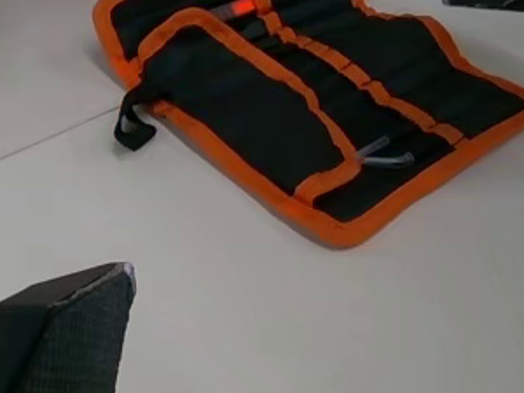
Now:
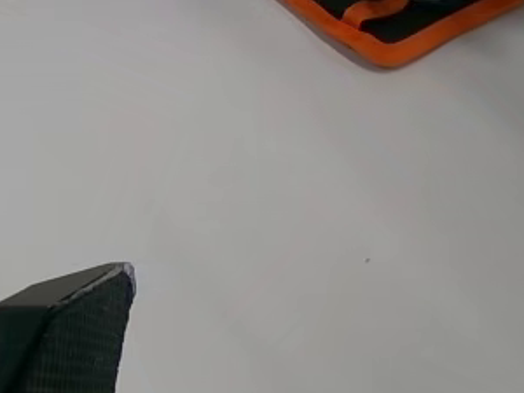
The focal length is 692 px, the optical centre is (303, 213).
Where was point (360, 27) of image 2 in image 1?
[314, 204]
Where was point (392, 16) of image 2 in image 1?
[345, 187]
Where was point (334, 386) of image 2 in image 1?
out of view
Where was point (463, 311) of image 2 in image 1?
out of view
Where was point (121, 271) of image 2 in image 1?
on the gripper
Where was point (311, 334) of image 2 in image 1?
out of view
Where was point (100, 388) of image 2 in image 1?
on the gripper
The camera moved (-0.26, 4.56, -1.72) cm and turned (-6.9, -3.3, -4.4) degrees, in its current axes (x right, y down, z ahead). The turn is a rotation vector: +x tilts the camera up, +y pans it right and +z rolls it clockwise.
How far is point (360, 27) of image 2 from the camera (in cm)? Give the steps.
In image 1: (314, 204)
Lens distortion: small
With the camera's turn undone = (314, 204) rotated by (6.9, 3.3, 4.4) degrees = (358, 122)
Parallax in y = 122 - 27 = 95 px
Pixels from centre = 122 - 213 = -91 px
Depth = (focal length × move down - pixels from centre × move ahead) / parallax = (692 × 4.56 - (-91) × (-1.72)) / 95 = (3155.52 - 156.52) / 95 = 2999 / 95 = 31.6 cm
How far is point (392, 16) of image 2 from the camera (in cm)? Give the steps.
In image 1: (345, 187)
Lens distortion: small
With the camera's turn undone = (345, 187) rotated by (6.9, 3.3, 4.4) degrees = (391, 107)
Parallax in y = 107 - 16 = 91 px
Pixels from centre = 107 - 213 = -106 px
Depth = (focal length × move down - pixels from centre × move ahead) / parallax = (692 × 4.56 - (-106) × (-1.72)) / 91 = (3155.52 - 182.32) / 91 = 2973.2 / 91 = 32.7 cm
